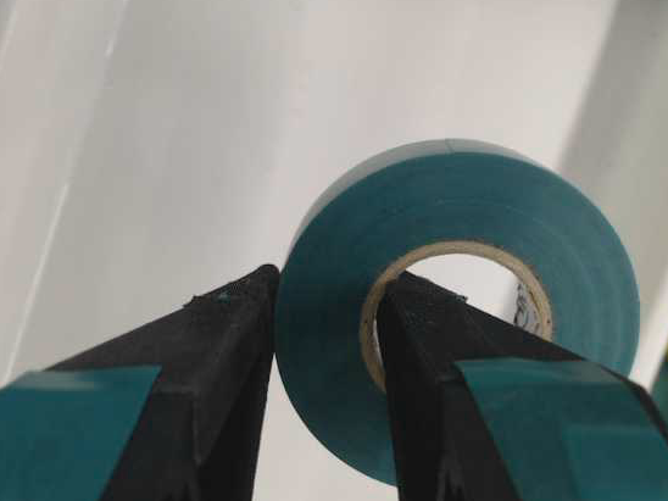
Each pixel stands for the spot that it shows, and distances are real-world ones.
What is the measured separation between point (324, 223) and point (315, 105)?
0.143m

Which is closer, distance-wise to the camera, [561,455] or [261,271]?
[561,455]

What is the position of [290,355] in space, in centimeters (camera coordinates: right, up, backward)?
(-0.8, -1.9, -14.4)

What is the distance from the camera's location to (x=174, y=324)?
120 millimetres

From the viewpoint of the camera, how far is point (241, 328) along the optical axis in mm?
120

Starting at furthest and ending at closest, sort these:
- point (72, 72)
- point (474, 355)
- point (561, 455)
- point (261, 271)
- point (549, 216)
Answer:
1. point (72, 72)
2. point (261, 271)
3. point (549, 216)
4. point (474, 355)
5. point (561, 455)

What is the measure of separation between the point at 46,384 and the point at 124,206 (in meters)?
0.189

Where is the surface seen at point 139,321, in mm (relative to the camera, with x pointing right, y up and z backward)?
(-70, -25, -277)

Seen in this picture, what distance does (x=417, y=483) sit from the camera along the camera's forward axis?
11.0cm

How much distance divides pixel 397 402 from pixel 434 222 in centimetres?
3.2

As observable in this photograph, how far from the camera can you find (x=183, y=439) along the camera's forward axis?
0.272ft

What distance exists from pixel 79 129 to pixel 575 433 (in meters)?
0.229

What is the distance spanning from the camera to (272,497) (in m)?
0.283

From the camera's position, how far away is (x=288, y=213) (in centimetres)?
27.4

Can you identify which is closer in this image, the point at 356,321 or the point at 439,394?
the point at 439,394

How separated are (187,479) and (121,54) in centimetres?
21.7

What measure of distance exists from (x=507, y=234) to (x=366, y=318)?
2.9 cm

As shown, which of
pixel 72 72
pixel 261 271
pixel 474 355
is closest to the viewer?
pixel 474 355

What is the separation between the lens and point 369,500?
28.3 centimetres

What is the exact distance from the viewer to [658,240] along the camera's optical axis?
0.246m

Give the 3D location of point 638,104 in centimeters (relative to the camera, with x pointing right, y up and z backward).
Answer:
(10.5, 5.0, -27.0)

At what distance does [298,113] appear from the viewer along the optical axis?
0.272m

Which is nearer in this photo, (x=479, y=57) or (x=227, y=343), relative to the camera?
(x=227, y=343)
